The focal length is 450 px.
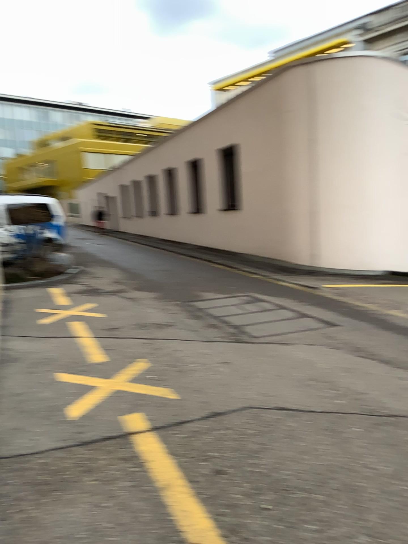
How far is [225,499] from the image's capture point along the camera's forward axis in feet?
7.52

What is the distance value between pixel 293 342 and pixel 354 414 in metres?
1.66

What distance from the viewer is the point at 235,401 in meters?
3.43

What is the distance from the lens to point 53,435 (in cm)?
296

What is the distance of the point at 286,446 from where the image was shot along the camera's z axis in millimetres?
2779

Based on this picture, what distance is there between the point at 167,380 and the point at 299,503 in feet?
5.96

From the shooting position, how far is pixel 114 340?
5.00 metres

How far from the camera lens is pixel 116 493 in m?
2.35

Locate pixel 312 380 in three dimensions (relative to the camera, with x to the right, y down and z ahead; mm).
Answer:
(921, 963, 3789)

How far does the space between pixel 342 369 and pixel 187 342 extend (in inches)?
66.2

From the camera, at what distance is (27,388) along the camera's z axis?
3.71 meters

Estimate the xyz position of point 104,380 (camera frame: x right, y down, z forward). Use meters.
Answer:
(-0.85, 0.99, 3.88)

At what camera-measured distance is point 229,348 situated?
4.67 meters

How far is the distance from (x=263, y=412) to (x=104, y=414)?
1150 millimetres

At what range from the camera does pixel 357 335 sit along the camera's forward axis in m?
4.94

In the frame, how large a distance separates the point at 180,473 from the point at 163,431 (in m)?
0.51

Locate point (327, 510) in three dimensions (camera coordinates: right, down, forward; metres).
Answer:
(0.60, 1.19, 2.19)
